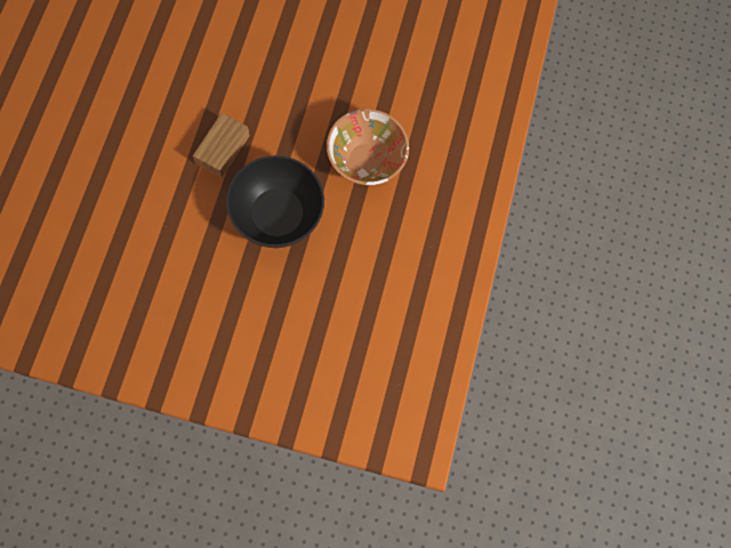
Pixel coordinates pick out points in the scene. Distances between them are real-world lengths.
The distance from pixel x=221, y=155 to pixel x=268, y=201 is 8.3 cm.
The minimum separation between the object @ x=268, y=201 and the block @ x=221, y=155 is 3.0 cm.
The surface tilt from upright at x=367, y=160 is 90°.
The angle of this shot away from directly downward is 17°.
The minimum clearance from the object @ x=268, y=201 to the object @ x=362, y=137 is 2.4 cm.
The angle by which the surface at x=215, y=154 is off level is 0°.
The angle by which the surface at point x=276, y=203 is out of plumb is 90°.
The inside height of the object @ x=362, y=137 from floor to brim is 4.0 cm.
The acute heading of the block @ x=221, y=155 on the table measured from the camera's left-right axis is 62°.
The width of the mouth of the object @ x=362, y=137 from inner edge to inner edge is 9.8 cm.
